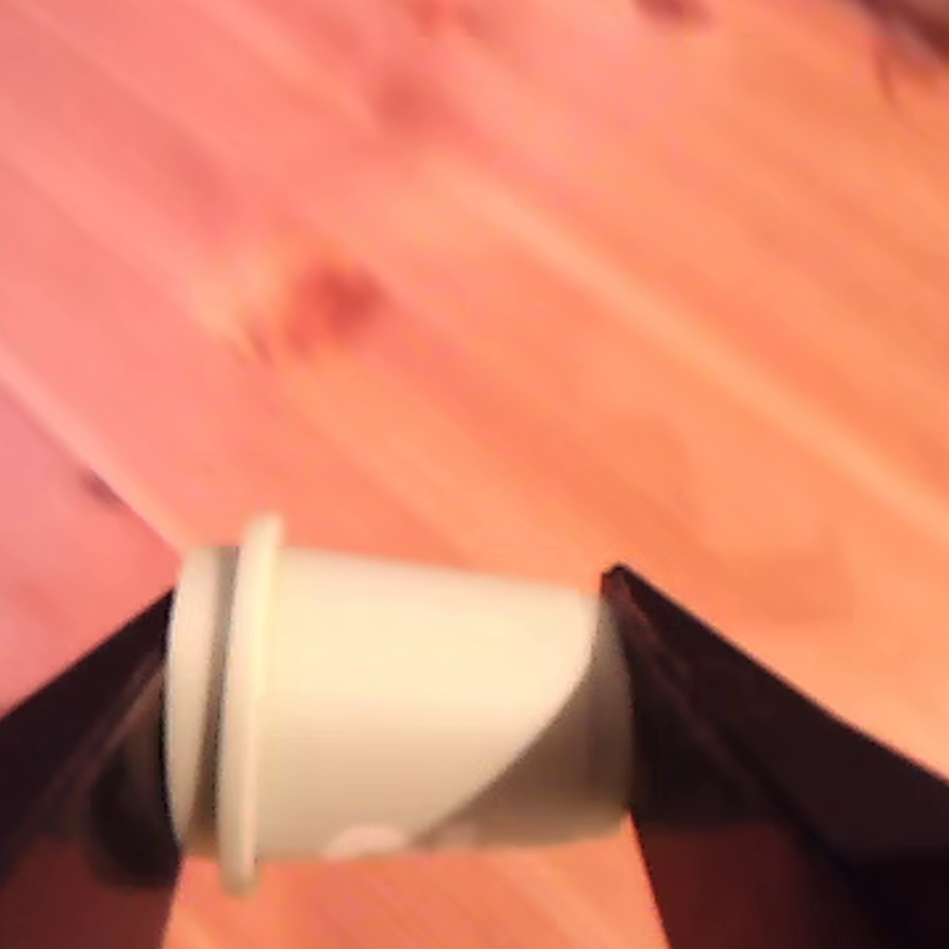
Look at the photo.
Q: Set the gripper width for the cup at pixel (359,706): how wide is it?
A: 2.8 cm
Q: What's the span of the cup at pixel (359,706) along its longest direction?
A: 4.3 cm
